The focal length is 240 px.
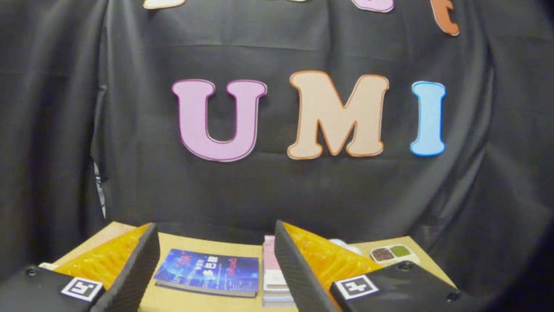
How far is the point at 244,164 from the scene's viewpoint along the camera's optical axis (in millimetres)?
820

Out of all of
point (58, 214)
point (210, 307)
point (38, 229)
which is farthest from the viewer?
point (58, 214)

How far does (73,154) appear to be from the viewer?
0.68m

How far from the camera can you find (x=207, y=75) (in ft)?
2.48

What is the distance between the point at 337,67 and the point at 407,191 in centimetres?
58.5

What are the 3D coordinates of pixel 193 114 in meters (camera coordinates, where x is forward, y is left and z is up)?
(0.783, 0.281, 0.160)

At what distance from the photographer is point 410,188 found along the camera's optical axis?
2.773ft

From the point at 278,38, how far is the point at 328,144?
1.453 ft

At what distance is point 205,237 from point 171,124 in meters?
0.51

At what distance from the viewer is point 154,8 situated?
69.3cm

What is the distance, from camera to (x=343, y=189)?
2.763 feet

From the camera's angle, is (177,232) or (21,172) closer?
(21,172)

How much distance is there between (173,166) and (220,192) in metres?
0.20

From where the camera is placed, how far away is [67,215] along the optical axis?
65.5 centimetres

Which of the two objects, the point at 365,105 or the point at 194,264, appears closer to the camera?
the point at 194,264

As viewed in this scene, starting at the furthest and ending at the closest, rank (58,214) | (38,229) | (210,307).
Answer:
(58,214) → (38,229) → (210,307)

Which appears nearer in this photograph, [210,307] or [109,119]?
[210,307]

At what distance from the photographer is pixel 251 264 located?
59.5cm

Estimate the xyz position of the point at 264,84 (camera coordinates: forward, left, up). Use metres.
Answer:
(0.765, 0.035, 0.267)

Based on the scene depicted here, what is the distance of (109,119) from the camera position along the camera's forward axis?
0.77 meters

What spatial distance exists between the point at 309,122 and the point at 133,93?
0.66m

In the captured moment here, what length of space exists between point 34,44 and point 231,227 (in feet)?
3.43

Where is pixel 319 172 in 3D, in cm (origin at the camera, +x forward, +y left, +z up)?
(83.0, -14.7, -6.7)
